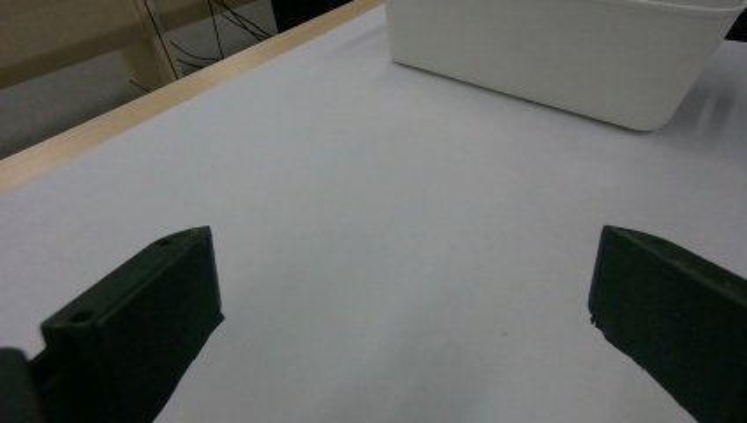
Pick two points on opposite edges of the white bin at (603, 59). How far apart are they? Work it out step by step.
Physical size ≈ 24.0 cm
Edges: (407, 65), (705, 65)
Size in pixels = 705 - 407 = 298 px
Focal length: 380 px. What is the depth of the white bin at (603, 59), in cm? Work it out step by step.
Depth = focal length * physical size / size in pixels = 380 * 24.0 / 298 = 30.6 cm
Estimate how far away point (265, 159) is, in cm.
30.6
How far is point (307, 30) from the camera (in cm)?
53.1
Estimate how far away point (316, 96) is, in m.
0.375
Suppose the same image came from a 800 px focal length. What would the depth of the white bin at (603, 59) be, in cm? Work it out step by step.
Depth = focal length * physical size / size in pixels = 800 * 24.0 / 298 = 64.4 cm
